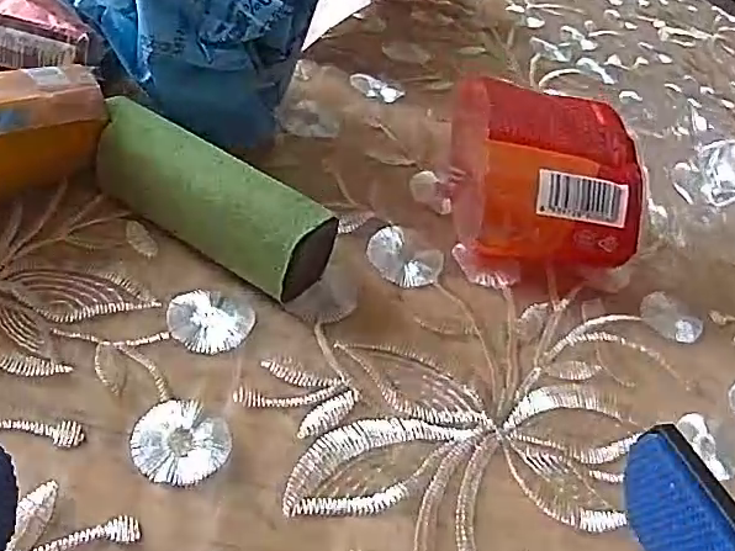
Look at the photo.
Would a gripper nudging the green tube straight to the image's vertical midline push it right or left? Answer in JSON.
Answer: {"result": "right"}
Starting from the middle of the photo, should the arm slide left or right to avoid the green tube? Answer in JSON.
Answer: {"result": "right"}
